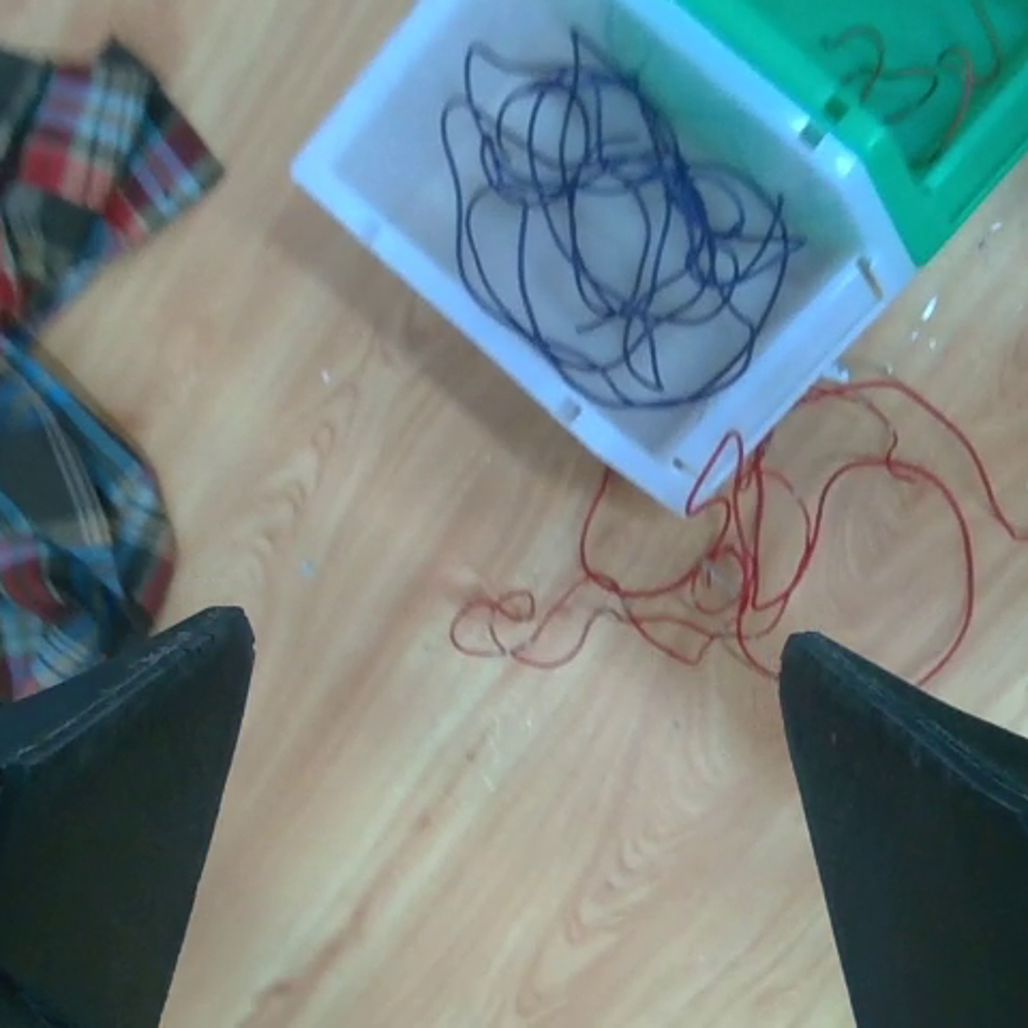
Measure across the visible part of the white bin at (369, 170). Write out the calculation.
Real size ≈ 11.8 cm
Edge pixels: (478, 346), (737, 60)
Size in pixels = sqrt((737 - 478)^2 + (346 - 60)^2) = 386 px
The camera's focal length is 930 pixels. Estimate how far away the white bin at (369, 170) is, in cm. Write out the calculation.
Depth = focal length * real size / size in pixels = 930 * 11.8 / 386 = 28.4 cm
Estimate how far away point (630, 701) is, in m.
0.388
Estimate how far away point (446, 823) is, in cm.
40.6
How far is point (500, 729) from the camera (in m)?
0.398
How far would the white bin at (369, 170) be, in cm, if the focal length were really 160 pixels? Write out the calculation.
Depth = focal length * real size / size in pixels = 160 * 11.8 / 386 = 4.9 cm
